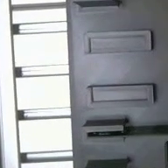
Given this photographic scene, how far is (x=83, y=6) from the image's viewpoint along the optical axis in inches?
11.99

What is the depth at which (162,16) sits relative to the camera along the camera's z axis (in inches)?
11.61

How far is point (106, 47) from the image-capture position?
30.2 centimetres

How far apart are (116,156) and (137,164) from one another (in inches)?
0.80

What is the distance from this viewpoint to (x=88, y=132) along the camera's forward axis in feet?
0.979

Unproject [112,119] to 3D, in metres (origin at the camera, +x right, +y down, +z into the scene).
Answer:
(0.026, 0.031, 0.312)

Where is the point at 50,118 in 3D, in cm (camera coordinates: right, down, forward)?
(-2.9, 3.1, 33.7)

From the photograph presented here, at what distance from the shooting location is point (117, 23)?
304 mm

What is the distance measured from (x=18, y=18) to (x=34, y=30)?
0.018 metres

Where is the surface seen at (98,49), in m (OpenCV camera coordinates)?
(0.013, -0.030, 0.304)

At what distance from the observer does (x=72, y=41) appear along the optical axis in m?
0.316

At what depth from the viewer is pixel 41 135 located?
0.339m

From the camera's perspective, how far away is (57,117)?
13.20 inches

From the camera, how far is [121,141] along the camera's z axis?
31.4 cm
